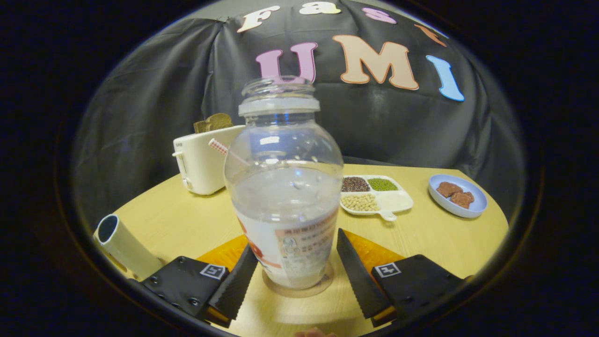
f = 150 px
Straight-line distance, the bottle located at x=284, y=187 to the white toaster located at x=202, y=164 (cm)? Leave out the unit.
31.2
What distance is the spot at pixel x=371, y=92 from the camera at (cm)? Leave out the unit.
46.3
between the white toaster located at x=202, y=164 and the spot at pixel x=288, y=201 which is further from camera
white toaster located at x=202, y=164
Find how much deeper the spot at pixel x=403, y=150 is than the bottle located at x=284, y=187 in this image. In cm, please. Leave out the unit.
45.5
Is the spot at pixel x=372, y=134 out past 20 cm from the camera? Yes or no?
Yes.
